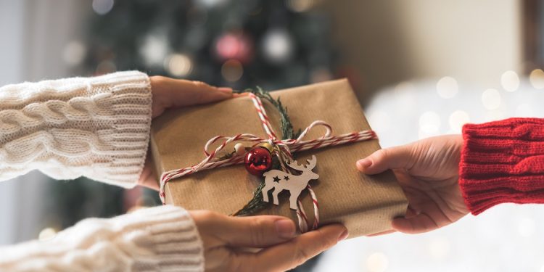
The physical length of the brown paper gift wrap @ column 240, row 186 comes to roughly 22.1 centimeters.
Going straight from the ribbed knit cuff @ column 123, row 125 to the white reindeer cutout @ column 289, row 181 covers 16.6 centimeters.
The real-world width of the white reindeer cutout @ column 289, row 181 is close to 5.2 centimeters.
